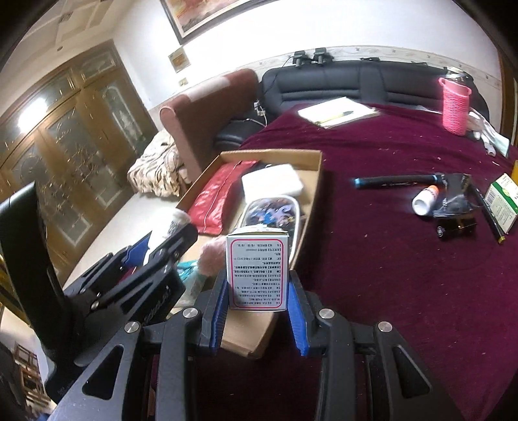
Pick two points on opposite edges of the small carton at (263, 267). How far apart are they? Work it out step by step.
Real size ≈ 3.4 cm
Edges: (226, 267), (288, 268)
Size in pixels = √((288 - 226)² + (268 - 267)²) = 62 px
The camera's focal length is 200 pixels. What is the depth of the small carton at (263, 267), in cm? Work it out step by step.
Depth = focal length × real size / size in pixels = 200 × 3.4 / 62 = 11.0 cm
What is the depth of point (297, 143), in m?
0.410
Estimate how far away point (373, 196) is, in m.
0.247
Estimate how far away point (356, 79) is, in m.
0.959
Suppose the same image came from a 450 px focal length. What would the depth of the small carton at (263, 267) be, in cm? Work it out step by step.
Depth = focal length × real size / size in pixels = 450 × 3.4 / 62 = 24.7 cm
